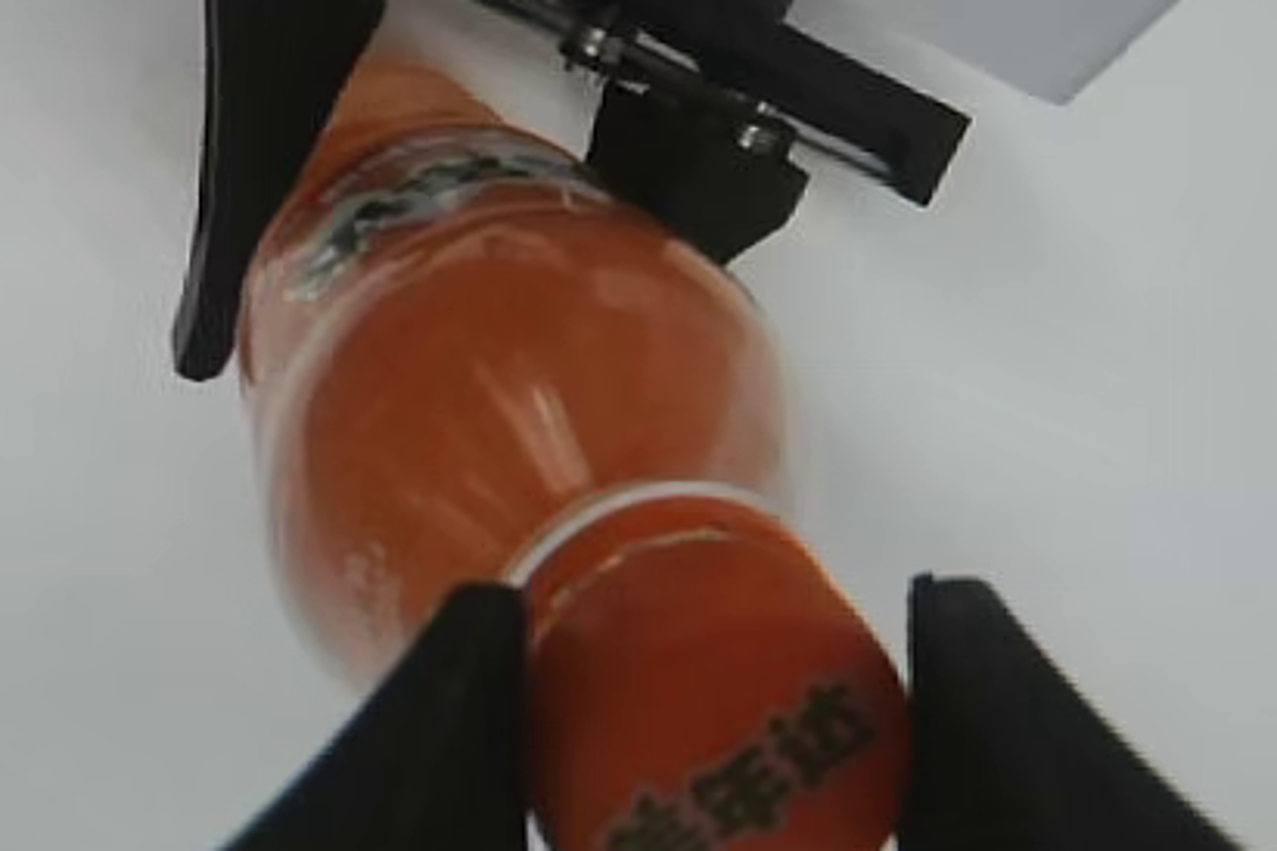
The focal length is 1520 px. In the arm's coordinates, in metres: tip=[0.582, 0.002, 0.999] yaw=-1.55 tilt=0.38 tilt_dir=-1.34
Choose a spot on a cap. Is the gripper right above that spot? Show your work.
Cap: at (713, 768)
Going straight down, the gripper lands at: (723, 706)
Offset right in the image ~ -0.006 m
Offset up in the image ~ 0.003 m
Image right, in the arm's axes = (cos(yaw), sin(yaw)) = (cos(-1.55), sin(-1.55)) = (0.021, -1.000)
Image up, in the arm's axes = (-sin(yaw), cos(yaw)) = (1.000, 0.021)
Move = offset right * image right + offset up * image up = -0.006 * (0.021, -1.000) + 0.003 * (1.000, 0.021) = (0.003, 0.006) m
Target = tip + move = (0.582, 0.002) + (0.003, 0.006) = (0.585, 0.008) m
Length of the move = sqrt(0.003**2 + 0.006**2) = 0.007 m
Lined up (within 0.02 m)? 0.007 < 0.02, so yes
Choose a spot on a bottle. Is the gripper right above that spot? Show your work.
Bottle: at (501, 383)
Going straight down, the gripper lands at: (723, 706)
Offset right in the image ~ -0.008 m
Offset up in the image ~ 0.016 m
Image right, in the arm's axes = (cos(yaw), sin(yaw)) = (cos(-1.55), sin(-1.55)) = (0.021, -1.000)
Image up, in the arm's axes = (-sin(yaw), cos(yaw)) = (1.000, 0.021)
Move = offset right * image right + offset up * image up = -0.008 * (0.021, -1.000) + 0.016 * (1.000, 0.021) = (0.016, 0.008) m
Target = tip + move = (0.582, 0.002) + (0.016, 0.008) = (0.598, 0.010) m
Length of the move = sqrt(0.016**2 + 0.008**2) = 0.018 m
Lined up (within 0.02 m)? 0.018 < 0.02, so yes
